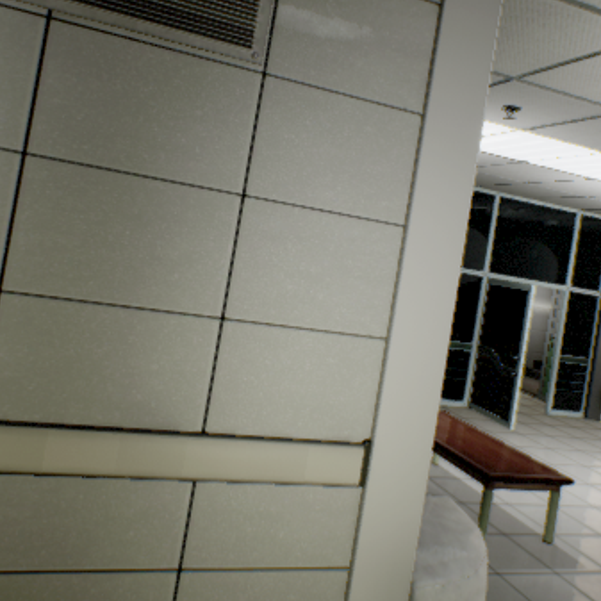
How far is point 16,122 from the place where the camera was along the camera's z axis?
1828 millimetres

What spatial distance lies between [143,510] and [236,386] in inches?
22.5

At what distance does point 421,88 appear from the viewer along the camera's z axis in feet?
7.94

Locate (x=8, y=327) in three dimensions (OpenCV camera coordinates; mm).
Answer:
(-1027, 90, 1931)

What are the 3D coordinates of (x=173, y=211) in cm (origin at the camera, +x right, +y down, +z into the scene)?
(-48, -34, 209)

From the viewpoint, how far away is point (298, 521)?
249 cm

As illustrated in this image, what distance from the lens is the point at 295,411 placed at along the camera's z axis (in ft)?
7.91

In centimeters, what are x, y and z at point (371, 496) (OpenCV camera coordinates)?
(28, 80, 258)

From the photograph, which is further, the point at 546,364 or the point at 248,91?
the point at 546,364

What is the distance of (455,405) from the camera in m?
9.12

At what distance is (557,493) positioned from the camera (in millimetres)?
4918

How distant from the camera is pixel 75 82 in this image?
1.88 metres

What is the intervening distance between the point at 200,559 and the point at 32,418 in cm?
87

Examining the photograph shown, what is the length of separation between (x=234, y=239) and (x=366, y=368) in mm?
800

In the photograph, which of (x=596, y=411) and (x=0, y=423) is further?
(x=596, y=411)

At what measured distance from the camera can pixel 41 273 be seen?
1943 mm

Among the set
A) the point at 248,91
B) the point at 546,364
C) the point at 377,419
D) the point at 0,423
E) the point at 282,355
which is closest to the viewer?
the point at 0,423

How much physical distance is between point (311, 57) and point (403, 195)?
70 cm

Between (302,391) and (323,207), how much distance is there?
75 cm

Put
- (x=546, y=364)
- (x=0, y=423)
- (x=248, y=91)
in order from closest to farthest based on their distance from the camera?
(x=0, y=423) → (x=248, y=91) → (x=546, y=364)

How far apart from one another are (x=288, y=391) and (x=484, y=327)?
7236 mm

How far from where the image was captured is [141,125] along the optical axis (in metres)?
1.99

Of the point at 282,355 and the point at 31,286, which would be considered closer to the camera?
the point at 31,286
